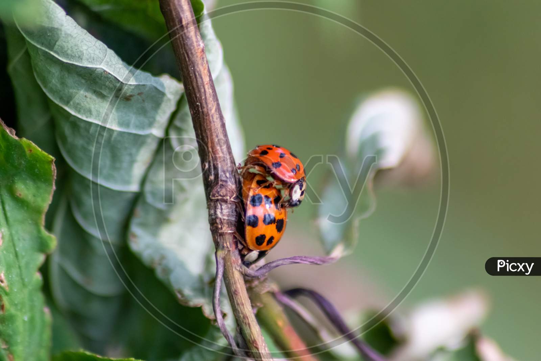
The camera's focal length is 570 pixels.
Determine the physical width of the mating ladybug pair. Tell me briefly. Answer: The real-world width of the mating ladybug pair is close to 5 mm.
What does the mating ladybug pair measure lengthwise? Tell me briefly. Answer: The estimated length of the mating ladybug pair is 10 mm.
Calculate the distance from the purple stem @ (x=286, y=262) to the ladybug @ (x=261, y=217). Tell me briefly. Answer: The distance from the purple stem @ (x=286, y=262) to the ladybug @ (x=261, y=217) is 4 mm.
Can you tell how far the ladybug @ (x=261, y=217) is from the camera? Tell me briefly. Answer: Relative to the camera, the ladybug @ (x=261, y=217) sits at a depth of 45 mm.
